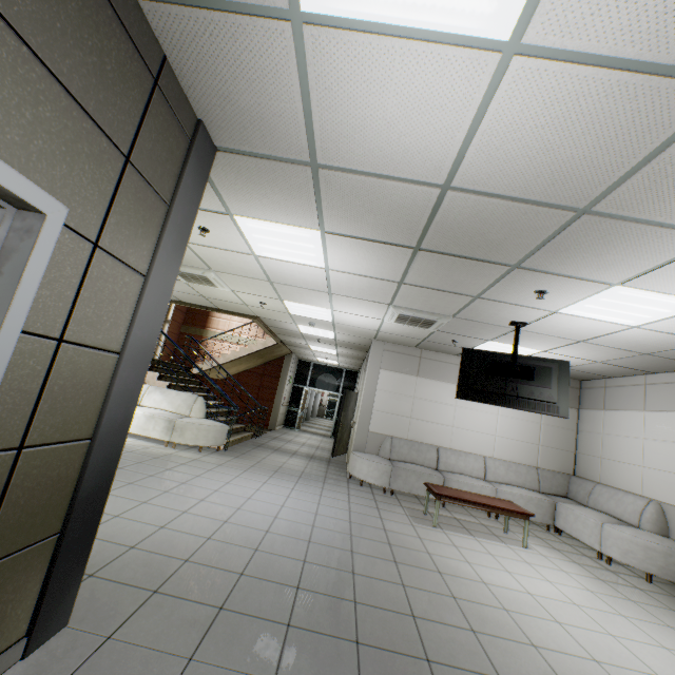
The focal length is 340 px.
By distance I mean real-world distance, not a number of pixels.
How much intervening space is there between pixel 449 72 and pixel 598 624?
4.95 metres

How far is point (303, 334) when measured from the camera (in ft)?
32.1

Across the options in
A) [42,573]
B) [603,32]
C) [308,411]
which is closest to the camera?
[603,32]

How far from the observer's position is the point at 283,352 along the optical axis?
13.7m

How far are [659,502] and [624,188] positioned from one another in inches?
243

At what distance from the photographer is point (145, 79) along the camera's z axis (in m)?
1.80

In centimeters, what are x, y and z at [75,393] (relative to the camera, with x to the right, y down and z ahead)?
(-136, 29, 176)

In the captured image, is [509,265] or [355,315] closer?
[509,265]

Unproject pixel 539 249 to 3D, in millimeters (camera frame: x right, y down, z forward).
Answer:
(1821, -794, 3043)

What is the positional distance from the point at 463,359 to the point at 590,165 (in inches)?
146

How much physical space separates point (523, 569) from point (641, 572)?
265cm

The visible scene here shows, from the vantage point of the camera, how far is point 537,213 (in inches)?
101

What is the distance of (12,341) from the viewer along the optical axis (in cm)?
135

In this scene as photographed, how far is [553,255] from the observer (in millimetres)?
3090

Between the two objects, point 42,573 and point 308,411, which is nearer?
point 42,573

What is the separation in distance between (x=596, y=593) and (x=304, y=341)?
27.9 ft

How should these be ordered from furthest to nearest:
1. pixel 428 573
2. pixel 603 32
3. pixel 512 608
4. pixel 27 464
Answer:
pixel 428 573, pixel 512 608, pixel 27 464, pixel 603 32

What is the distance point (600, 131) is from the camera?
1821 millimetres

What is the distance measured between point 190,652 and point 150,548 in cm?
130

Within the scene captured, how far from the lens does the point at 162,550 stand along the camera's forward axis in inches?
120

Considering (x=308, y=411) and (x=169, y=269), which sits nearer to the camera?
(x=169, y=269)

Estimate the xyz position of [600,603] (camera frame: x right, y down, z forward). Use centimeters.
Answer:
(301, 304, 386)

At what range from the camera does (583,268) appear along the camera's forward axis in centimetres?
319
